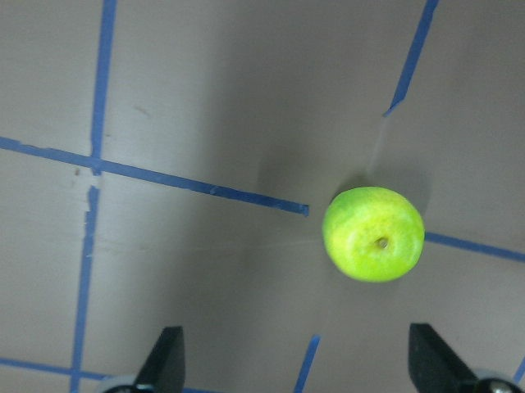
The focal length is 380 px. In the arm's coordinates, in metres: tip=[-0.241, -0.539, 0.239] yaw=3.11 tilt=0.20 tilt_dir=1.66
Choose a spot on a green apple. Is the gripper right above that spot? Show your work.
Green apple: at (372, 227)
Spot straight below the gripper: (271, 181)
Error right in the image ≈ 0.082 m
Error up in the image ≈ -0.020 m
Image right, in the arm's axes = (cos(yaw), sin(yaw)) = (cos(3.11), sin(3.11)) = (-1.000, 0.032)
Image up, in the arm's axes = (-sin(yaw), cos(yaw)) = (-0.032, -1.000)
Move = error right × image right + error up × image up = 0.082 × (-1.000, 0.032) + (-0.020) × (-0.032, -1.000) = (-0.081, 0.023) m
Target = tip + move = (-0.241, -0.539) + (-0.081, 0.023) = (-0.322, -0.516) m
Distance to move = √((-0.081)² + 0.023²) = 0.084 m
Lined up (within 0.02 m)? 0.084 ≥ 0.02, so no
